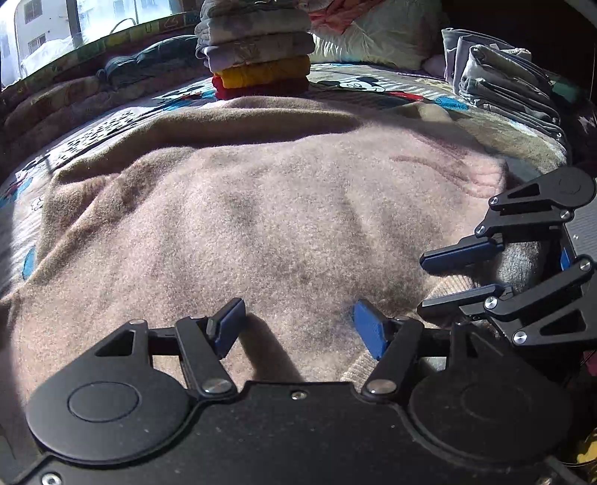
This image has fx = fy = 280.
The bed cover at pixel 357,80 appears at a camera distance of 61 centimeters.
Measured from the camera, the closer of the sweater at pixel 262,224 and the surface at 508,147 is the sweater at pixel 262,224.
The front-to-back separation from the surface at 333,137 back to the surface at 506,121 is 7 centimeters.
